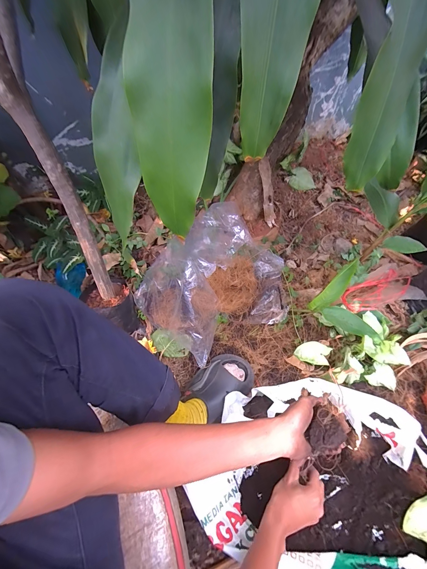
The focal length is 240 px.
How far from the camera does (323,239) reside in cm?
82.3

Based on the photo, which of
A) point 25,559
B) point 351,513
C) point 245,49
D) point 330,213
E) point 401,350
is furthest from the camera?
point 330,213

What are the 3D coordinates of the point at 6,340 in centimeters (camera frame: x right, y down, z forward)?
(-21.6, 5.9, 25.3)

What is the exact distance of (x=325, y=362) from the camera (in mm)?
533

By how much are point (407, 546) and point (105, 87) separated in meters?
0.886

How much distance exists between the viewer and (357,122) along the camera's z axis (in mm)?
344

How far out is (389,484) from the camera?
0.474 metres

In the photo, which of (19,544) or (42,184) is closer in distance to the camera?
(19,544)

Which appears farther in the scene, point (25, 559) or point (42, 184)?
point (42, 184)

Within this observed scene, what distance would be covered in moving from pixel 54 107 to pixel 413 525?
4.299 ft

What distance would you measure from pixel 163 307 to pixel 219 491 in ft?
1.402

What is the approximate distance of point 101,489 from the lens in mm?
301

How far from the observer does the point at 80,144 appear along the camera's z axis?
865 mm

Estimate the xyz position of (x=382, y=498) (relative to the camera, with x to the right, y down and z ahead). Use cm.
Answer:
(33.1, 41.8, 47.3)

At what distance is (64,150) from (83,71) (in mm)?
453

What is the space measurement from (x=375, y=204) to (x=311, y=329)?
1.112 ft

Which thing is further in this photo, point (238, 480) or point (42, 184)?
point (42, 184)

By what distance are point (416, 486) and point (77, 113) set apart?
1.278 meters

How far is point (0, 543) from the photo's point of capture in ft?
0.882

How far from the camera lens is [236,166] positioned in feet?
2.411

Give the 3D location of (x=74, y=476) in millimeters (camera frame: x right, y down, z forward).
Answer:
(-151, 210, 264)

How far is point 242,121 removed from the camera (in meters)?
0.288

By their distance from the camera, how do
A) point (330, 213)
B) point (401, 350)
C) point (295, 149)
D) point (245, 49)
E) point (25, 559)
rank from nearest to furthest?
point (245, 49) → point (25, 559) → point (401, 350) → point (295, 149) → point (330, 213)
